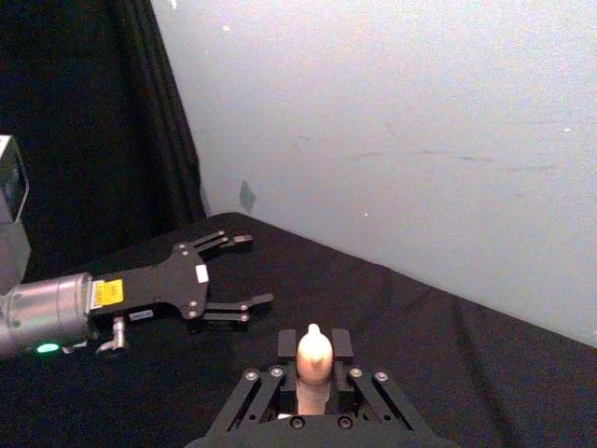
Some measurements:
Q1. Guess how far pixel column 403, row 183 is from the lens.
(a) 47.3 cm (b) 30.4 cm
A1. (a)

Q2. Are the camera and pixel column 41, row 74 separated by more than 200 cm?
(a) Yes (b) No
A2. (b)

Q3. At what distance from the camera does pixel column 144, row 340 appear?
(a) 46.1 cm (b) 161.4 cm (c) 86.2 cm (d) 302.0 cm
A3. (a)

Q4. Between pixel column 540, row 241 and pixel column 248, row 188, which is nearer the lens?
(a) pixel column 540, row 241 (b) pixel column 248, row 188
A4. (a)

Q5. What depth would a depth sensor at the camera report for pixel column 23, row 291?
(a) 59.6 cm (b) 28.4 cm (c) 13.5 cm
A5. (b)

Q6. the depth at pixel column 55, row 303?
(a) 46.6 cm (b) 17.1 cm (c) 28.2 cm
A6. (c)

